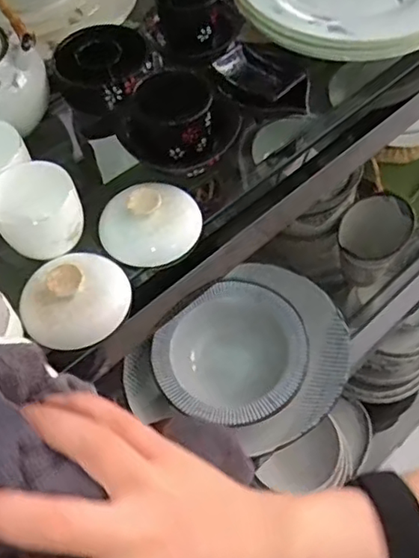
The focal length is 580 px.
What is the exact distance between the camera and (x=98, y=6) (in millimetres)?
728

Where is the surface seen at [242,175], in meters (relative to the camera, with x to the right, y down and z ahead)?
(0.040, -0.126, 0.706)

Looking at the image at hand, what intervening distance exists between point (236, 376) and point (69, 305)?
1.174 feet

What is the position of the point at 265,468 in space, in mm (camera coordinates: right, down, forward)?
(95, 317, 962)

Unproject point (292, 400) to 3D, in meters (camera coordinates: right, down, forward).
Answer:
(0.107, 0.156, 0.741)

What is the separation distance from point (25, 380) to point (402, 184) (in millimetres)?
892

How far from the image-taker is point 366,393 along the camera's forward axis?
119.3 cm

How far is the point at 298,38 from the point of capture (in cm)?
62.7

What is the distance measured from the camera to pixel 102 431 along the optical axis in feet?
0.840

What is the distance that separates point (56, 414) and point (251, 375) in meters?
0.555

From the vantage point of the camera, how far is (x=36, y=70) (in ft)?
2.001

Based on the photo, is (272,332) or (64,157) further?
(272,332)

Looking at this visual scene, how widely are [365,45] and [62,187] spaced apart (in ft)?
1.162

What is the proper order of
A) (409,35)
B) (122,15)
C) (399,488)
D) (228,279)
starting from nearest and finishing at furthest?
1. (399,488)
2. (409,35)
3. (122,15)
4. (228,279)

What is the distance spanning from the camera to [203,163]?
0.554m

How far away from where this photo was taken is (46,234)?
19.91 inches

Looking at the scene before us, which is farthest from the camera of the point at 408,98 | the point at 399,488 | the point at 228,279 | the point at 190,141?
the point at 228,279

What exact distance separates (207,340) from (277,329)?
0.098 m

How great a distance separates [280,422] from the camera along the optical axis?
2.382 feet

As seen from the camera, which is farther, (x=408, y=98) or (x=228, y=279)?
(x=228, y=279)

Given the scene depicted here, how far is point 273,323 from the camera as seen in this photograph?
2.645 ft

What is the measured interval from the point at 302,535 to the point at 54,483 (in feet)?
0.383

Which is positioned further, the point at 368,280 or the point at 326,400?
the point at 368,280
